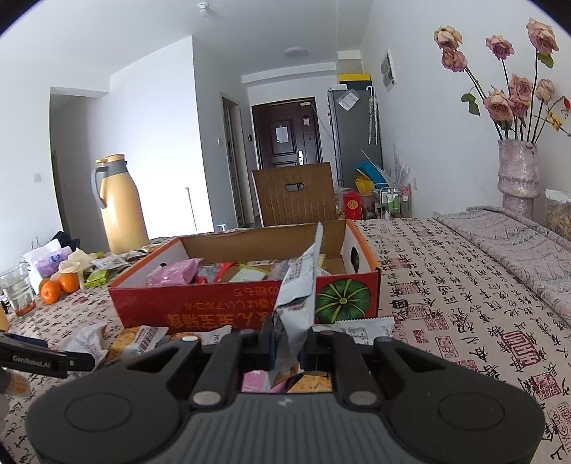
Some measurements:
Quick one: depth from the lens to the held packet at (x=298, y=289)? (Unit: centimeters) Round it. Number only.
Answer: 12
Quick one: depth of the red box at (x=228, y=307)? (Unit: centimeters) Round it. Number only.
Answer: 27
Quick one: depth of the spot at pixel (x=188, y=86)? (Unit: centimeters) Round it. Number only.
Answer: 233
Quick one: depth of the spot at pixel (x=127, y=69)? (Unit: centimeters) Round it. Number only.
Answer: 227
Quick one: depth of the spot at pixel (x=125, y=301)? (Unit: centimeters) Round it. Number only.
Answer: 28
